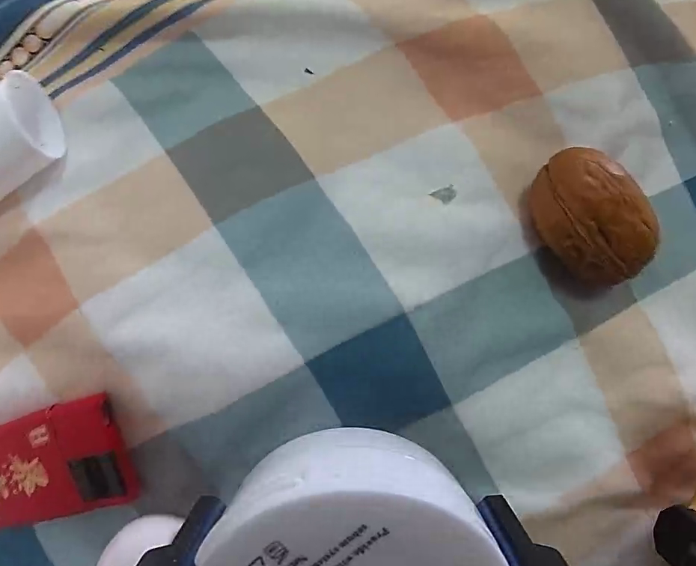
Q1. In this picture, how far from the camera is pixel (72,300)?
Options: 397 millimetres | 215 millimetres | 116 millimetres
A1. 116 millimetres

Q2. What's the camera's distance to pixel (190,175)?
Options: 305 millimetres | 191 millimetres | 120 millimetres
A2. 120 millimetres

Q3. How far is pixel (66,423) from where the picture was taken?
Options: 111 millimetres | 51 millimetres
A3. 111 millimetres

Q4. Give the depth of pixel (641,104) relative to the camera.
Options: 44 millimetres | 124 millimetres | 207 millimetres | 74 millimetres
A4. 124 millimetres

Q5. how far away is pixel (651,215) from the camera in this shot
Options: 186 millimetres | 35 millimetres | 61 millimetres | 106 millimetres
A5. 106 millimetres

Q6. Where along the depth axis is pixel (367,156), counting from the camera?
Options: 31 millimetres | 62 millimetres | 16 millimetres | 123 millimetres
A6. 123 millimetres

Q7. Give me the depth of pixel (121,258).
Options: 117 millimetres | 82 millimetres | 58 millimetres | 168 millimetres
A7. 117 millimetres

